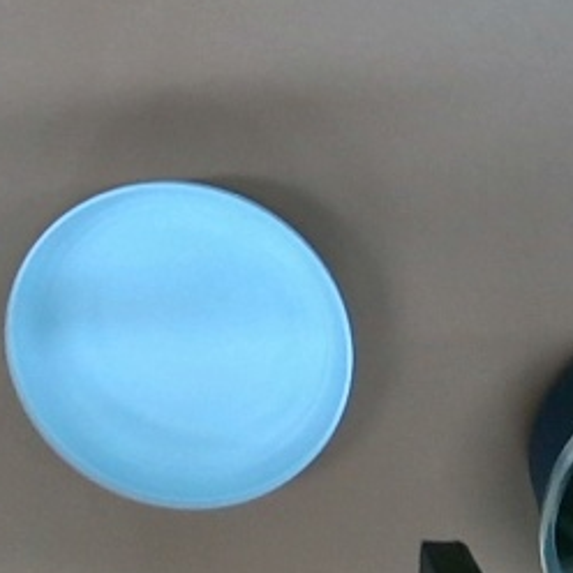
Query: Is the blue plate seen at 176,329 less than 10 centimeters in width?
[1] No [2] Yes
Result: [1] No
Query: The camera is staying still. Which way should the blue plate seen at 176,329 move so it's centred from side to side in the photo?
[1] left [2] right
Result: [2] right
